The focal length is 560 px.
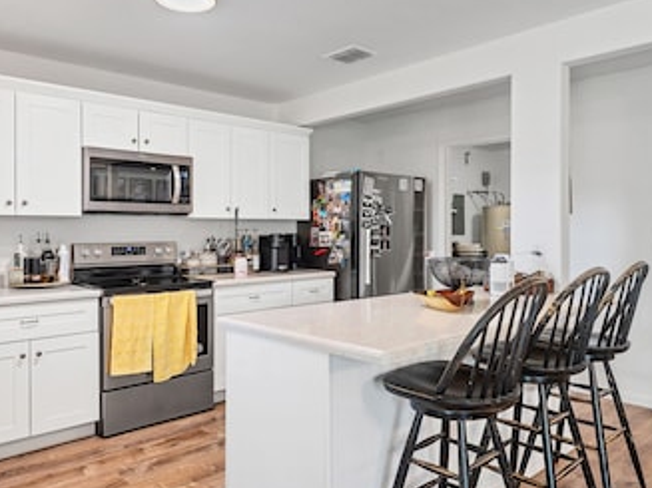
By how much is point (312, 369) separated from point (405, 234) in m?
3.35

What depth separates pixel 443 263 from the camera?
2.65m

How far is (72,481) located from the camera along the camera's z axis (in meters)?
2.80

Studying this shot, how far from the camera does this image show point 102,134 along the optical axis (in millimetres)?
3727

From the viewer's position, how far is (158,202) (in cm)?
399

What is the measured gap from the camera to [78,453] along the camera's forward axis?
315 cm

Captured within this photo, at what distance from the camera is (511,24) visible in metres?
3.20

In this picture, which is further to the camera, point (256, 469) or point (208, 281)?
point (208, 281)

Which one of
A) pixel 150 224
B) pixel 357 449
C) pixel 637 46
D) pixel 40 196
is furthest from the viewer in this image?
pixel 150 224

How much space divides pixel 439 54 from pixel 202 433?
112 inches

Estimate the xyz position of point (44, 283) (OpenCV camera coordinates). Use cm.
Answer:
(-175, 25, 351)

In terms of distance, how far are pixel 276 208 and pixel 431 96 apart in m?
1.61

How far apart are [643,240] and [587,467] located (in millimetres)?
2215

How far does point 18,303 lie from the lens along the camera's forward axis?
3.09 metres

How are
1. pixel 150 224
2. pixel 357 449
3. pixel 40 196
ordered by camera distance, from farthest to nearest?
pixel 150 224
pixel 40 196
pixel 357 449

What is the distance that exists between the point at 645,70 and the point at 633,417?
2346 millimetres

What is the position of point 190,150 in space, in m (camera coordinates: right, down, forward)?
(-1.01, -0.70, 4.17)

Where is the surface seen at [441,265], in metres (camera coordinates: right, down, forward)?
(0.54, 0.10, 2.65)

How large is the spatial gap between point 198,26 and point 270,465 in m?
2.42

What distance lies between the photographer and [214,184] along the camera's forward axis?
4326mm

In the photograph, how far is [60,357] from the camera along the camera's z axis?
3230 millimetres

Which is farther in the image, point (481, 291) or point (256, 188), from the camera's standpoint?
point (256, 188)

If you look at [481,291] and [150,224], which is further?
[150,224]
